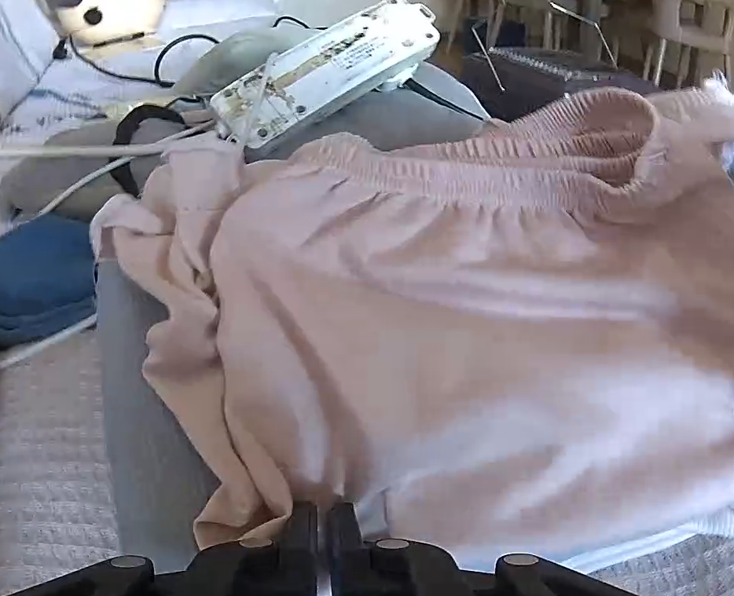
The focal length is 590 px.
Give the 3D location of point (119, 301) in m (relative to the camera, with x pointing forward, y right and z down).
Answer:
(0.169, -0.075, 0.000)

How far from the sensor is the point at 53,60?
1.028 m

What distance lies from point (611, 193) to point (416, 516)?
137 mm

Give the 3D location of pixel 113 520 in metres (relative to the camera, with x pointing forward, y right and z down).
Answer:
(0.205, -0.100, 0.086)

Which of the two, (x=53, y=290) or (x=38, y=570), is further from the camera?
(x=53, y=290)

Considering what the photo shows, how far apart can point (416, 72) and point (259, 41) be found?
0.185 m

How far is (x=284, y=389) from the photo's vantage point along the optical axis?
14.5 cm

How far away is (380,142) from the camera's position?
0.399m

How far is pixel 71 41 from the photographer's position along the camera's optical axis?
1.148 m

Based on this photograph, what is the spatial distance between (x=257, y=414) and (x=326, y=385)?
0.062 feet

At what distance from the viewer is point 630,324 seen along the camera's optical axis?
0.178 m

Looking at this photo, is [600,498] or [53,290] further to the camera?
[53,290]

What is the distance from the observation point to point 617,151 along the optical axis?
0.211 m

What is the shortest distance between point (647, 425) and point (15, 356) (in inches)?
11.80

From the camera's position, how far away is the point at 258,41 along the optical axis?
0.543 meters

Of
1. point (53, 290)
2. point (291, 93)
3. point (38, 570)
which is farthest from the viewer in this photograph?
point (291, 93)

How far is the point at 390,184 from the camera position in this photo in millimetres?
198

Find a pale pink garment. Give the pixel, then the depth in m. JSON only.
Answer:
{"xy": [474, 324], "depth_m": 0.166}

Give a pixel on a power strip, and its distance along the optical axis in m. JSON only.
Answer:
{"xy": [323, 69], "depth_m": 0.386}
